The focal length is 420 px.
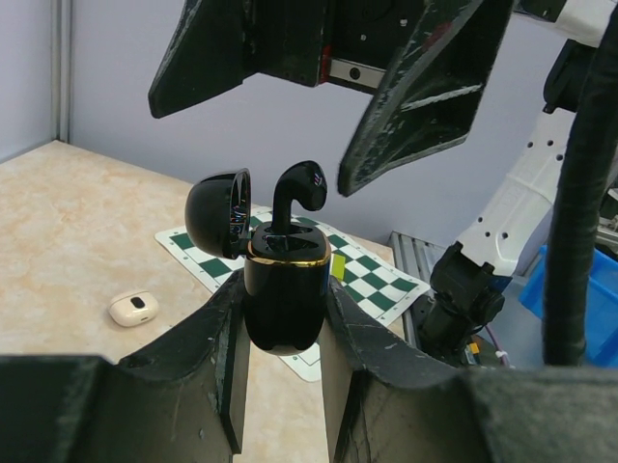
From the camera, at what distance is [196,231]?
0.330 feet

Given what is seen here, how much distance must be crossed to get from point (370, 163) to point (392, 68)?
3.3 cm

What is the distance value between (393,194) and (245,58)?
668 millimetres

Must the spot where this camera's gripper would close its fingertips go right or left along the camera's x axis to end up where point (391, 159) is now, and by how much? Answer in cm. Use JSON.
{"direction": "right", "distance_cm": 4.1}

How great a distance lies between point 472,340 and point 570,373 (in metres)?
0.645

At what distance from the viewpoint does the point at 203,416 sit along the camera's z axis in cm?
6.2

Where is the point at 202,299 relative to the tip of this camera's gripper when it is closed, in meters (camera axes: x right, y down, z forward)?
(-0.132, 0.071, 0.394)

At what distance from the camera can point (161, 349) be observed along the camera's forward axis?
80mm

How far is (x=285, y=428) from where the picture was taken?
42.1 cm

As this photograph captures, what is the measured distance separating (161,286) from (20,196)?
287 millimetres

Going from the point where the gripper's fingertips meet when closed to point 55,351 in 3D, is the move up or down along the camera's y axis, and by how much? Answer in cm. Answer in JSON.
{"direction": "down", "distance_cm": 10.4}

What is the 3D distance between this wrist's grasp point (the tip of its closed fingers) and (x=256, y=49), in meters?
0.141

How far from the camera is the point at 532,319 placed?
75.1 centimetres

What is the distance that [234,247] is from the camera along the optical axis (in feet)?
0.345

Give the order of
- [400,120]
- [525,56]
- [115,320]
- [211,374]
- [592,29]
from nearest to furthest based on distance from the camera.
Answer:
[211,374] < [400,120] < [592,29] < [115,320] < [525,56]

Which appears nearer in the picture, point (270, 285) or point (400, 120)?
point (270, 285)

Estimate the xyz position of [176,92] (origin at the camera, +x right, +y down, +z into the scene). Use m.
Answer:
(-0.060, -0.063, 0.185)

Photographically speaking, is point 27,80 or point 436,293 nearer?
point 436,293

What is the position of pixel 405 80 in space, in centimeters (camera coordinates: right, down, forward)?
(3.2, -5.1, 14.2)

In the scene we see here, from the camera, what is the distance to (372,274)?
724 millimetres

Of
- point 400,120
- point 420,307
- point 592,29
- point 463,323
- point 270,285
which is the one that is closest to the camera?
point 270,285

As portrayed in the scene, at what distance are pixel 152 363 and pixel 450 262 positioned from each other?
1.716 ft

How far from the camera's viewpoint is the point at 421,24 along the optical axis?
5.67 inches

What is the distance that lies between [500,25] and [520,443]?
16.7cm

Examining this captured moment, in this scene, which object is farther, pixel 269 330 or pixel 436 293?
pixel 436 293

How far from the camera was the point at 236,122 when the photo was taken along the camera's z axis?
0.811 metres

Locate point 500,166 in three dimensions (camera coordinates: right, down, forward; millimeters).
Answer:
(361, -123, 809)
